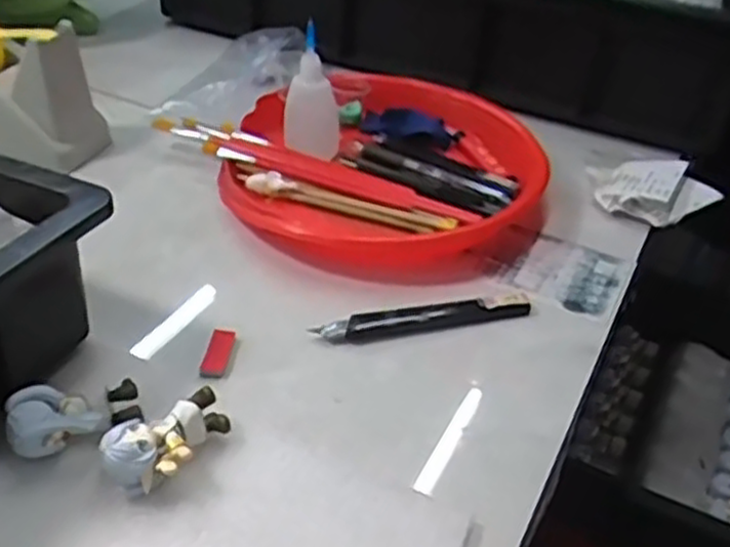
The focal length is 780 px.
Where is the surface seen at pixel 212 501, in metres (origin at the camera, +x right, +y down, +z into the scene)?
(-0.072, 0.108, 0.370)

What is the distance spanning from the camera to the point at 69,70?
0.591 m

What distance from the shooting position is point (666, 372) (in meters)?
0.825

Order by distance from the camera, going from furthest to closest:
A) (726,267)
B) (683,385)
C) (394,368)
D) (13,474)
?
1. (726,267)
2. (683,385)
3. (394,368)
4. (13,474)

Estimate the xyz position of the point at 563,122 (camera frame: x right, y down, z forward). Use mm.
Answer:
(178, -136, 709)

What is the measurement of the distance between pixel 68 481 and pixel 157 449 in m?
0.047

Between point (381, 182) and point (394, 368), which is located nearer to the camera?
point (394, 368)

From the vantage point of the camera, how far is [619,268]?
549 millimetres

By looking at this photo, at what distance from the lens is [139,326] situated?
46.4 centimetres

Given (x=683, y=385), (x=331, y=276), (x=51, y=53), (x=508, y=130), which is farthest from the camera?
(x=683, y=385)

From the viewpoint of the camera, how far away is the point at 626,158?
0.669 meters

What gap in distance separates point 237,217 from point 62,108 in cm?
17.1

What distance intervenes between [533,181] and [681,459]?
0.329 meters

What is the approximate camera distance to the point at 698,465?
28.76 inches

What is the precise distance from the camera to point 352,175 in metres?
0.595

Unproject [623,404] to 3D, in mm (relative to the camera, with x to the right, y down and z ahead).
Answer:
(257, 130, 783)

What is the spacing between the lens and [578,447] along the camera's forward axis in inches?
29.04

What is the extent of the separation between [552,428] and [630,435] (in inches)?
14.08

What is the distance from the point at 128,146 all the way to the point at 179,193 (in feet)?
0.234

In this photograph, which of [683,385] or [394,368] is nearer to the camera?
[394,368]

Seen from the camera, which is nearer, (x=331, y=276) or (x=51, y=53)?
(x=331, y=276)

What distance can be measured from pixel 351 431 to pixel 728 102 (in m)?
0.526

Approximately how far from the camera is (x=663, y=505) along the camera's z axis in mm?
609
